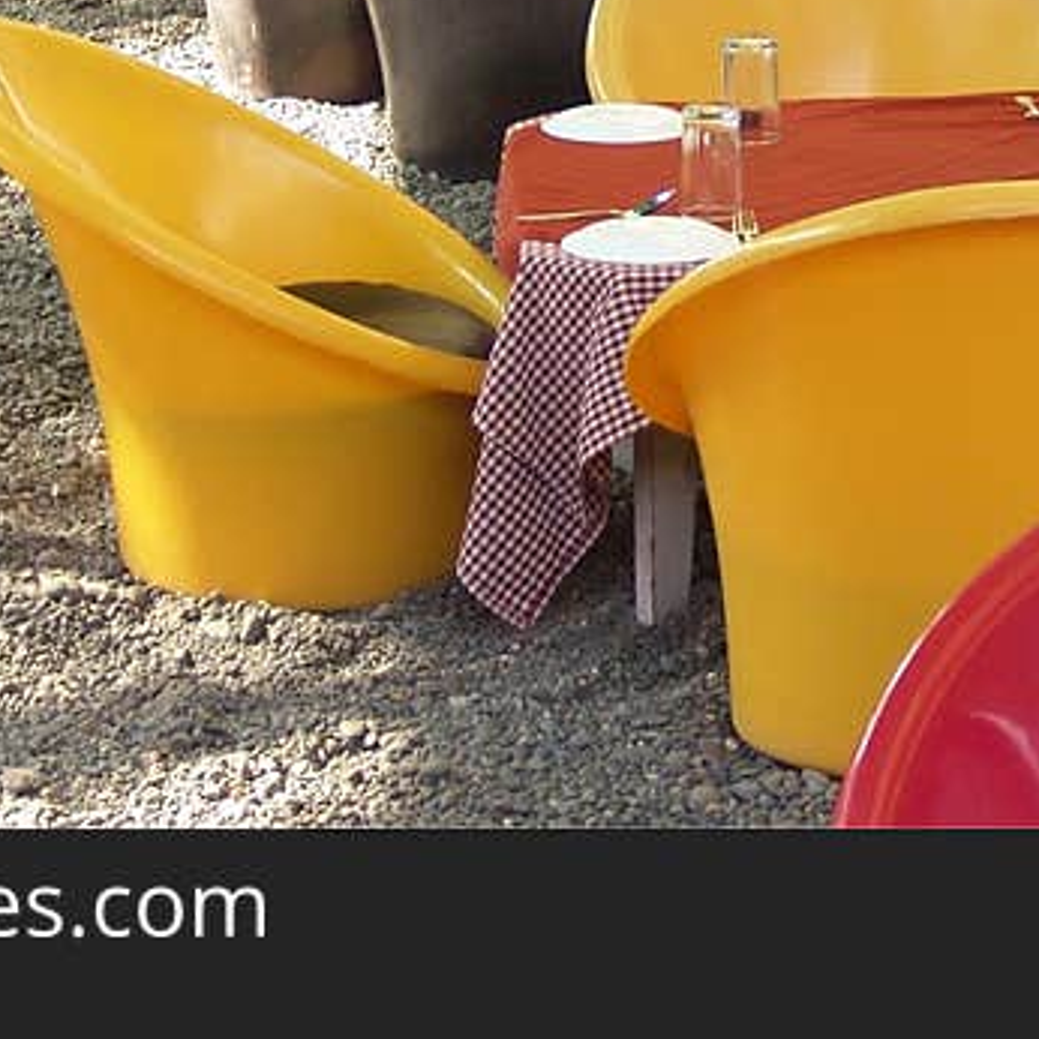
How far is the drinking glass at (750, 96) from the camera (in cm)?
404.3
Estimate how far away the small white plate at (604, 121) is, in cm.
427.7
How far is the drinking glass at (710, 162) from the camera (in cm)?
385.0
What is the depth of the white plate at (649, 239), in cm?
378.2
